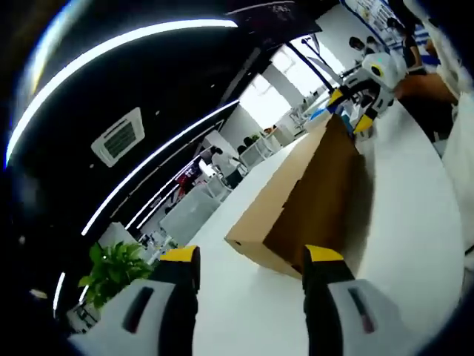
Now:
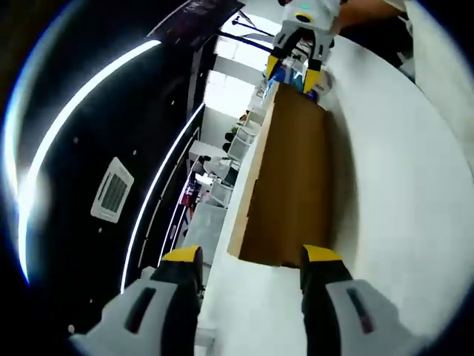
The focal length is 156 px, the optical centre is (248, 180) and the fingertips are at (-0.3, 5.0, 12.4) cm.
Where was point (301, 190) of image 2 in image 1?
[323, 208]
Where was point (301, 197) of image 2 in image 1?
[321, 213]
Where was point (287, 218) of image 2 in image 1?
[306, 226]
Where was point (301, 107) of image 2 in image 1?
[339, 142]
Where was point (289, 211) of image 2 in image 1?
[309, 221]
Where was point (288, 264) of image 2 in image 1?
[292, 267]
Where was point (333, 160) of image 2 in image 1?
[353, 195]
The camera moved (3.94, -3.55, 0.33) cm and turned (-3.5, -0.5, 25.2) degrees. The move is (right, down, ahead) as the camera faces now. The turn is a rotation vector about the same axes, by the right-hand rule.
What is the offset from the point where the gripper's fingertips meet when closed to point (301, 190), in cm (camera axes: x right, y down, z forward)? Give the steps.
Match in image 1: (323, 208)
Lens distortion: too large to triangulate
Depth by eye ≈ 17.8 cm
Right of the camera ≈ 6.4 cm
Down from the camera ≈ 1.3 cm
From the fingertips = (right, down, depth) - fingertips = (6.4, 1.3, 17.8) - (-0.3, 5.0, 12.4) = (6.7, -3.7, 5.4) cm
Between the fingers? no
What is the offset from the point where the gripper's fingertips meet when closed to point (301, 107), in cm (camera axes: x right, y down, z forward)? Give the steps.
Match in image 1: (339, 142)
Lens distortion: too large to triangulate
Depth by eye ≈ 24.3 cm
Right of the camera ≈ 9.3 cm
Down from the camera ≈ -12.9 cm
From the fingertips = (right, down, depth) - fingertips = (9.3, -12.9, 24.3) - (-0.3, 5.0, 12.4) = (9.6, -17.9, 11.9) cm
Between the fingers? no
